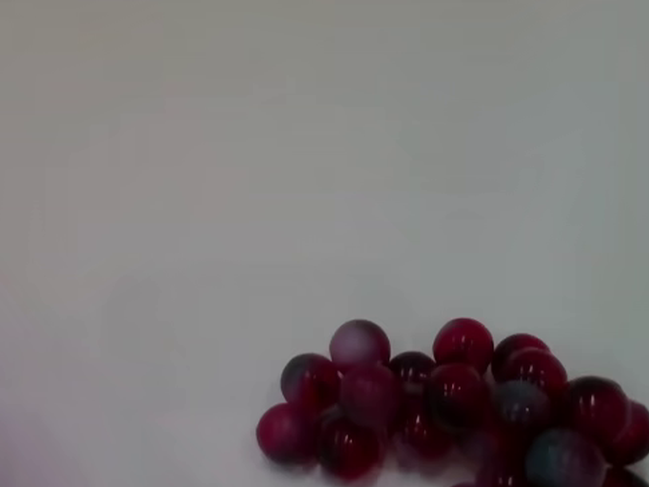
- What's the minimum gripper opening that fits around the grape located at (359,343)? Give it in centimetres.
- ~1.8cm
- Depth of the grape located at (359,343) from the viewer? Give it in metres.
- ~0.245m
